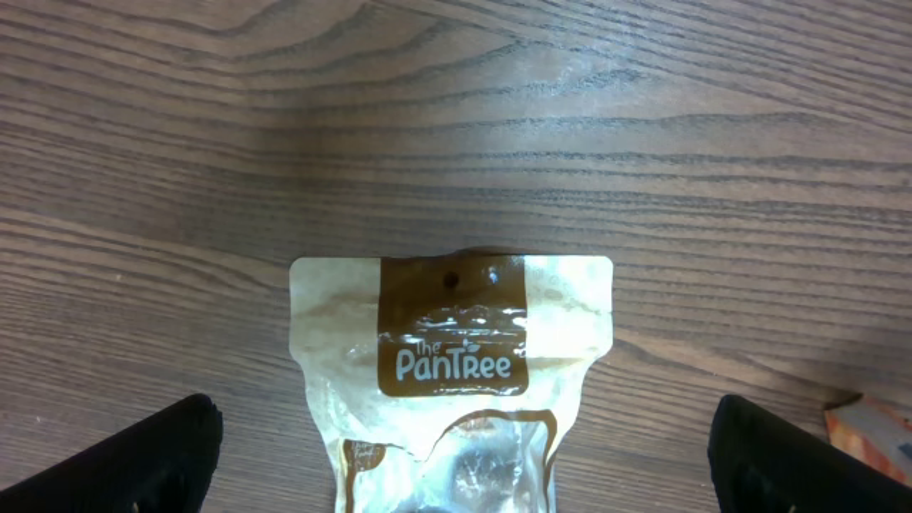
Prompt: find the forward offset of the beige PanTree pouch at pixel (448, 344) from the fingertips along the tool axis
Response: Roughly 10.5 cm.

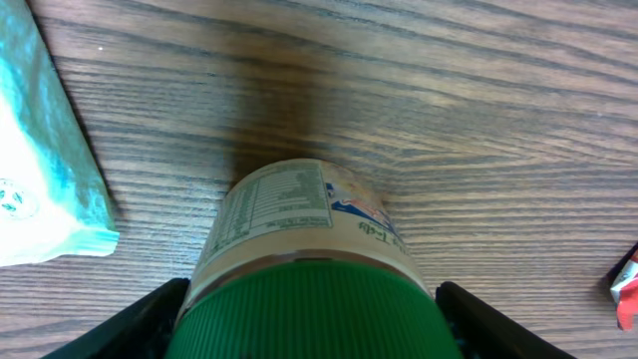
Prompt: find the forward offset of the packet at pixel (56, 217) from the fingertips along the tool axis
Response: Roughly 1.6 cm.

